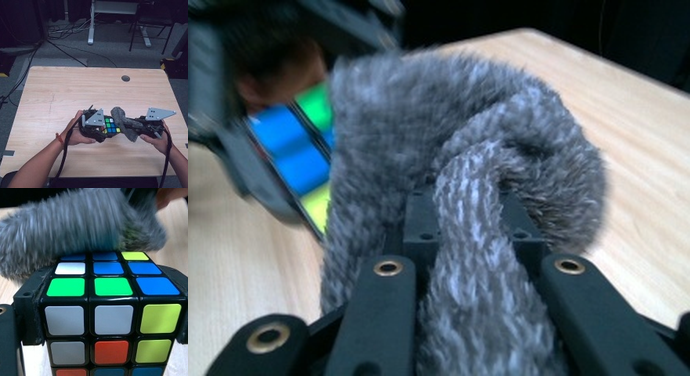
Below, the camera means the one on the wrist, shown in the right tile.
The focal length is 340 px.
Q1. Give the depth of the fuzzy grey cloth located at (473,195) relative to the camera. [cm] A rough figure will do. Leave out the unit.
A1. 8

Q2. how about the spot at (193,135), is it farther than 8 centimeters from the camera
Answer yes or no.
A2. Yes

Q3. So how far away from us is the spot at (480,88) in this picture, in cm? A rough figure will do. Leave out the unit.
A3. 9

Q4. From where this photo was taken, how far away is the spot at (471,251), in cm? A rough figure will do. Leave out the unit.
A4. 7

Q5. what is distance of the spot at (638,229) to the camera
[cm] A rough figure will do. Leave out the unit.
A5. 28

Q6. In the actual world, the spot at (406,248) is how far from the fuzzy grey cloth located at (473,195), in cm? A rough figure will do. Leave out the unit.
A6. 2

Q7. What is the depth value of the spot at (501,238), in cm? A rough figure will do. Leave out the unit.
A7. 8

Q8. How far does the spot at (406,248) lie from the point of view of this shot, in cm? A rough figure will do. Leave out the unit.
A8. 8

